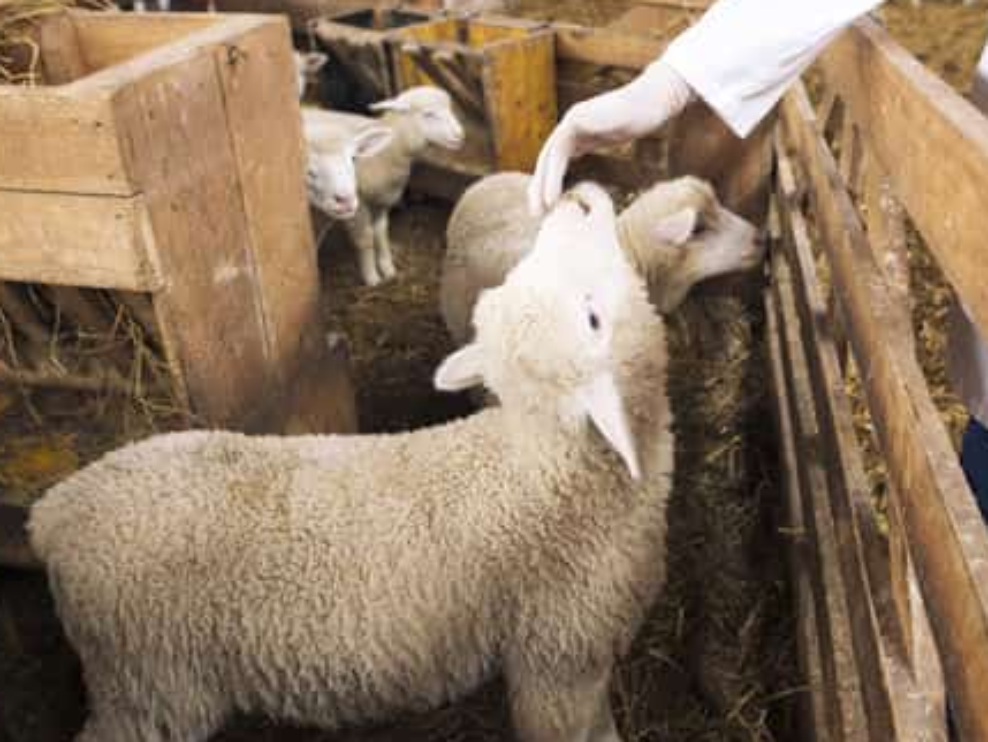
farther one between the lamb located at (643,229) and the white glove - the lamb
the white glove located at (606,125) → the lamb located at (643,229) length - 0.6 m
